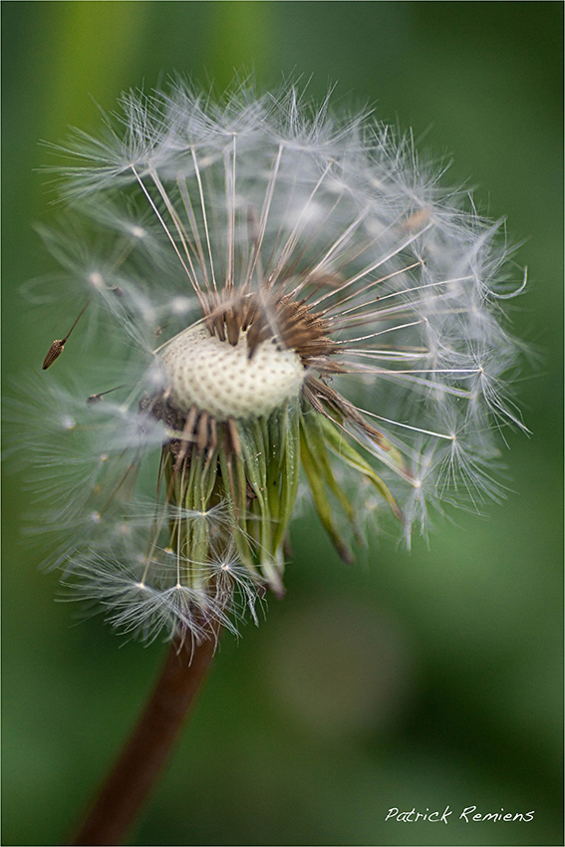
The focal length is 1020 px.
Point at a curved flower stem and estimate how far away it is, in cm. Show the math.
Pixel: (147, 744)
Edges: (94, 844), (213, 633)
Apparent size = sqrt((213 - 94)^2 + (844 - 633)^2) = 242 px
Physical size: about 2.0 cm
Depth = focal length * physical size / apparent size = 1020 * 2.0 / 242 = 8.4 cm
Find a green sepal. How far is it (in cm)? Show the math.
Pixel: (322, 480)
Edges: (304, 415), (348, 562)
Apparent size = sqrt((348 - 304)^2 + (562 - 415)^2) = 153 px
Physical size: about 1.2 cm
Depth = focal length * physical size / apparent size = 1020 * 1.2 / 153 = 8.0 cm
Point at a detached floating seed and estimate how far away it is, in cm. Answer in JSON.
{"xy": [61, 342], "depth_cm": 7.8}
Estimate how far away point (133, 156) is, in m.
0.086
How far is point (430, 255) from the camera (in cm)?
8.7
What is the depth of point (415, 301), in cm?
8.5
